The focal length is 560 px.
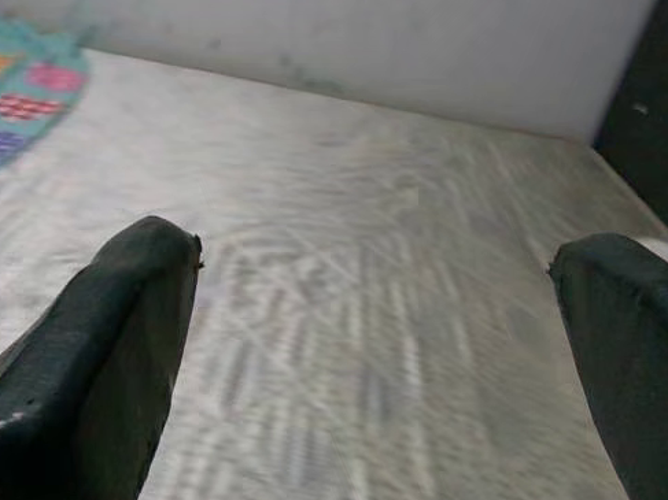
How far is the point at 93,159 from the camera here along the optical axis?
0.879m

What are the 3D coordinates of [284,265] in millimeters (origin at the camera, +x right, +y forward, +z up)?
(-65, 743, -20)

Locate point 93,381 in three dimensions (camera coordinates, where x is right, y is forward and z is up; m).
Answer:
(-0.026, 0.060, -0.014)

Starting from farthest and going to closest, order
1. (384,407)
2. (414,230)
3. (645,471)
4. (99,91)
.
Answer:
(99,91), (414,230), (384,407), (645,471)

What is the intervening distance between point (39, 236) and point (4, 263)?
64mm

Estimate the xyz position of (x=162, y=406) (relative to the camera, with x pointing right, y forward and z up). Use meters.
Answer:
(-0.025, 0.084, -0.023)

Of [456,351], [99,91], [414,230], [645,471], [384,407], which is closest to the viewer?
[645,471]

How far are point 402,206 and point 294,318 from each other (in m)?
0.359

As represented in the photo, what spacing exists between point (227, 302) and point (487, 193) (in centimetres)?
58.9

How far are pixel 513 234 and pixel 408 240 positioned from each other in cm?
20.5

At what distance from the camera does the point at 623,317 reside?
8.1cm

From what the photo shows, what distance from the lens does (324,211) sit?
87.7 centimetres

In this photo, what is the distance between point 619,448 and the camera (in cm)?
8.4

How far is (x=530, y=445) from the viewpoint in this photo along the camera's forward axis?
1.880 feet

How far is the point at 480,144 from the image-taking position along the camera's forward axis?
124.2cm

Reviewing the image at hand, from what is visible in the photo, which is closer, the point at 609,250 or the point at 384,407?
the point at 609,250

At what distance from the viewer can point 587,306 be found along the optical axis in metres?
0.092

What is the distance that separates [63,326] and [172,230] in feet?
0.098

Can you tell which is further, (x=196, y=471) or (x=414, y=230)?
(x=414, y=230)

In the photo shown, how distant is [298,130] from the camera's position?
3.685 ft

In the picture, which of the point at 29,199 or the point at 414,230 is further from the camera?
the point at 414,230

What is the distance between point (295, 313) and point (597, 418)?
1.920 ft

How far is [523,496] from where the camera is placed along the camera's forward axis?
0.523 m
